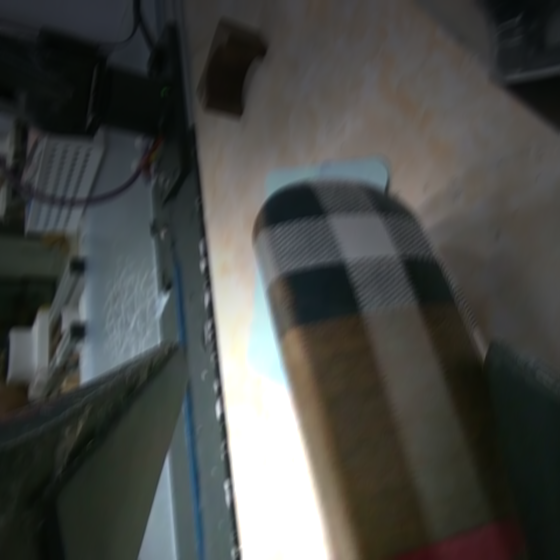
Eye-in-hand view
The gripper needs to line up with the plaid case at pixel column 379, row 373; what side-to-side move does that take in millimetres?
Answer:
12 mm right, approximately.
